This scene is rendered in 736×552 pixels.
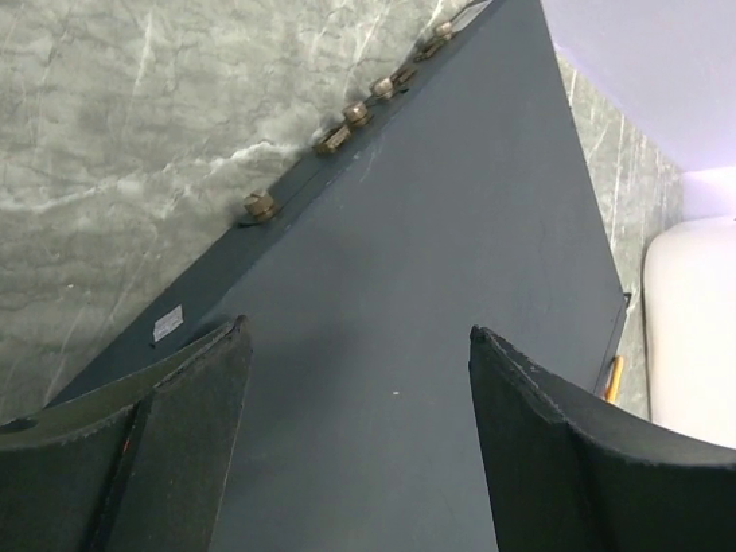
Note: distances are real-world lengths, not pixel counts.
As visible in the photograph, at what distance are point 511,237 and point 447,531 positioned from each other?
6.01 inches

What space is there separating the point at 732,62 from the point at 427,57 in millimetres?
383

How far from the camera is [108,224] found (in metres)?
0.173

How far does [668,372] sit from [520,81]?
49.2cm

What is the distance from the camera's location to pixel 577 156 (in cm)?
36.4

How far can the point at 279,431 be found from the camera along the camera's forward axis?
0.169m

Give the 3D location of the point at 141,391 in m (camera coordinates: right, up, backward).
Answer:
(-0.040, -0.020, -0.093)

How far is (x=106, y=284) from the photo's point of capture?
17.3 centimetres

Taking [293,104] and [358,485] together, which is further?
[293,104]

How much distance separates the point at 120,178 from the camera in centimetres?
17.6

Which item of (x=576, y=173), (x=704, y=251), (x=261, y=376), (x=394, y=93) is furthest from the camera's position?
(x=704, y=251)

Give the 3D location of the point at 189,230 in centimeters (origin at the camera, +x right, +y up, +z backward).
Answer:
(-6.6, 1.7, -19.5)

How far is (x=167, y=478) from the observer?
0.309ft

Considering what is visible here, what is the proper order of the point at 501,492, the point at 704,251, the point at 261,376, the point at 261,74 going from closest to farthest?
the point at 501,492, the point at 261,376, the point at 261,74, the point at 704,251

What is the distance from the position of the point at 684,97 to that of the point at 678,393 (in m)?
0.345

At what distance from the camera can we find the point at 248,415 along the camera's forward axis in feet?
0.526

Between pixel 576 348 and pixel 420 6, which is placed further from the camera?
pixel 576 348

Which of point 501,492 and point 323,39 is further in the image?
point 323,39

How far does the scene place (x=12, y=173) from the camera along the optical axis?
0.153m

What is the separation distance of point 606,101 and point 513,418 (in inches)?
21.33

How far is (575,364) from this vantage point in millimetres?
360

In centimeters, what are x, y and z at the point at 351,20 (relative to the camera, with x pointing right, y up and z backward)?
(-0.8, 12.6, -25.9)

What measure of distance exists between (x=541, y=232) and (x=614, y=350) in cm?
16.6
